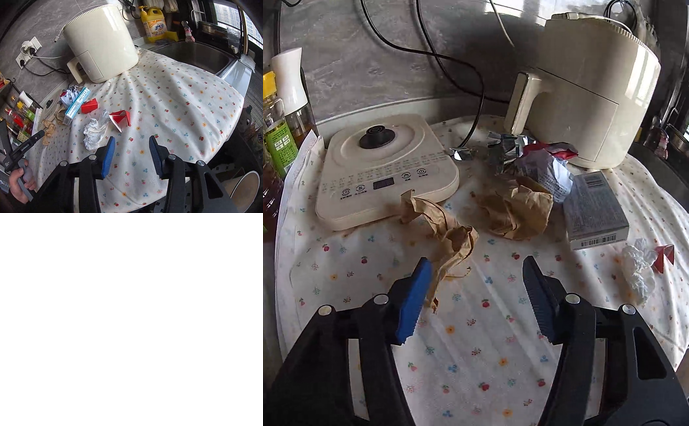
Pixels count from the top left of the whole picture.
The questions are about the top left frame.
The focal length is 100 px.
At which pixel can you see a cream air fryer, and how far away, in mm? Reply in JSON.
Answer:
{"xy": [102, 41], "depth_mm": 229}

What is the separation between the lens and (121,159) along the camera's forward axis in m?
0.16

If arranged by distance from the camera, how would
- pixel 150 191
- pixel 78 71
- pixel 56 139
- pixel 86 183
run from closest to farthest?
1. pixel 86 183
2. pixel 150 191
3. pixel 56 139
4. pixel 78 71

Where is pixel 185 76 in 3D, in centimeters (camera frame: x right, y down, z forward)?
(13.4, -8.9, 21.6)

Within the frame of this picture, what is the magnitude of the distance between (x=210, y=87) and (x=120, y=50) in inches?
10.82

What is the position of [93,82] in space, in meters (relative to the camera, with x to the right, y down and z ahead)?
(-0.143, -0.113, 0.355)

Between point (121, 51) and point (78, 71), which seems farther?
point (78, 71)

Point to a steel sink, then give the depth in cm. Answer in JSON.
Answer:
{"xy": [197, 55], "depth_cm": 40.6}

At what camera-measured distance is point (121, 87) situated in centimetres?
28.7

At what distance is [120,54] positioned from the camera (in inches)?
11.16

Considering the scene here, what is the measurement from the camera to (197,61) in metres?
0.43

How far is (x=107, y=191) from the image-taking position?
5.17 inches

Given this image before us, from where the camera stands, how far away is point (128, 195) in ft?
0.40

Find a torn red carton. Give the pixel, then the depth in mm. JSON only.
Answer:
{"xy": [121, 118], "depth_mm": 210}

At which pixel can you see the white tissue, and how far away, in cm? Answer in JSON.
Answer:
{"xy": [95, 131], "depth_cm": 20.6}

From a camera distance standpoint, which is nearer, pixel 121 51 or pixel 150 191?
pixel 150 191

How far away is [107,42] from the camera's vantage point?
9.42 inches

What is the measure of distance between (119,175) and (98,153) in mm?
90

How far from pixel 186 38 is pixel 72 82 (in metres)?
0.63

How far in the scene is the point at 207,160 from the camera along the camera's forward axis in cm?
11.6

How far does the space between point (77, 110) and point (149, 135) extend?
7.09 inches
